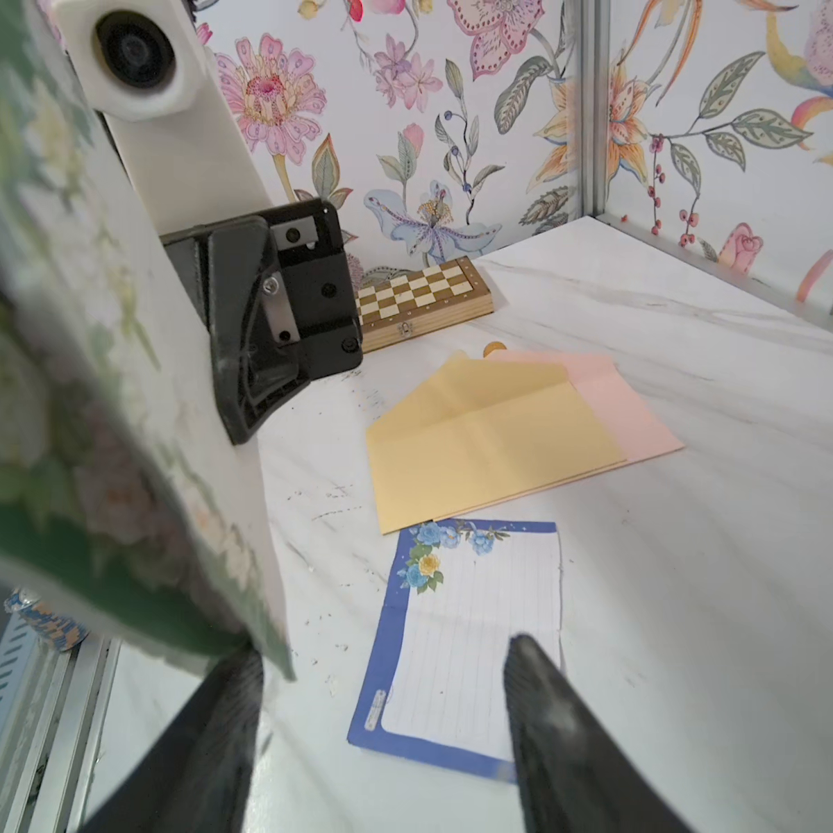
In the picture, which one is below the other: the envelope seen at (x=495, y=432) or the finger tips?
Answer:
The finger tips appear below the envelope seen at (x=495, y=432) in the picture.
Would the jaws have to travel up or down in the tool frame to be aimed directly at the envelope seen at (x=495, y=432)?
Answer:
It's down.
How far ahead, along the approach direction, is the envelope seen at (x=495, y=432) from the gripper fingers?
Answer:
33.9 cm.
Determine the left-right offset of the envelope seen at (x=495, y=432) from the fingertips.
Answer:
11.1 cm to the right, approximately.
